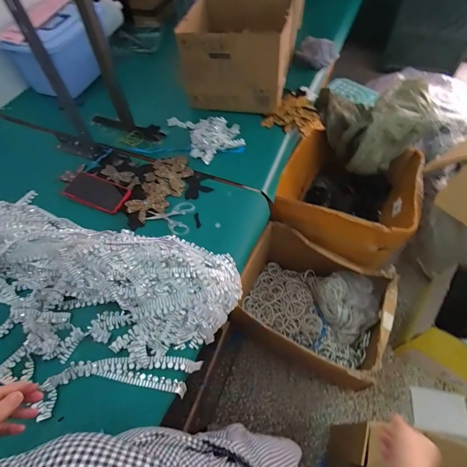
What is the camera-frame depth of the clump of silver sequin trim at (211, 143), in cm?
93.1
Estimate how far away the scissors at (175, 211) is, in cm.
76.5
